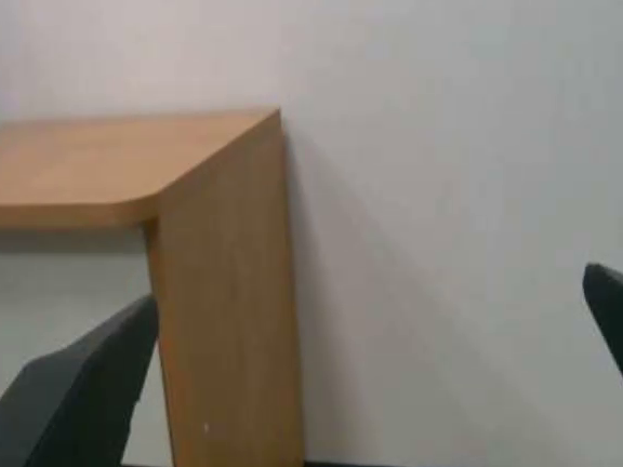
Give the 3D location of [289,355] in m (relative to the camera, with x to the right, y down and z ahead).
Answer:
(-0.029, 0.117, 0.674)

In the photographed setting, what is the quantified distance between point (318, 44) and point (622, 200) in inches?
15.08

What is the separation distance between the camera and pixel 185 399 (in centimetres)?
38.9

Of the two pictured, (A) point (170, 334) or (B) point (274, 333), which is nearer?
(A) point (170, 334)

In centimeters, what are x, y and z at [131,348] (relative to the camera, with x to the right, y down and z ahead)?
(-3.7, 1.8, 11.0)

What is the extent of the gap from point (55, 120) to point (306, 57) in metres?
0.35

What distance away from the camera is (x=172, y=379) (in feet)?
1.26

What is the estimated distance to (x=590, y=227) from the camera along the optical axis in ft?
2.01

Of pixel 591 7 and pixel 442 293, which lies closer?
pixel 591 7

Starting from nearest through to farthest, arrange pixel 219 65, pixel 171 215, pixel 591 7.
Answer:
pixel 171 215 < pixel 591 7 < pixel 219 65

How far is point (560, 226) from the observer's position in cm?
61.8

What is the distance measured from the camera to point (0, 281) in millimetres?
389

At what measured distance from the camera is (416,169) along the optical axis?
0.64 m

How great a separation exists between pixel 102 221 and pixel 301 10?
0.36 metres

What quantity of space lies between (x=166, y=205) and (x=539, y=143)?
1.449 ft

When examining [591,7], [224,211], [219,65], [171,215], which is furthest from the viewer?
[219,65]

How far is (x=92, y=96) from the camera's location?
2.295 feet

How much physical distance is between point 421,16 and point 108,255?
0.40 metres

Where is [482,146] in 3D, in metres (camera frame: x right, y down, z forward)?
(0.203, -0.078, 0.615)

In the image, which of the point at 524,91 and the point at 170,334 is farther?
the point at 524,91

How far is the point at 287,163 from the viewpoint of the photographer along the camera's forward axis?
0.67 meters

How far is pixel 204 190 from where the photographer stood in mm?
424

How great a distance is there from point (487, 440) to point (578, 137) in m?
0.32
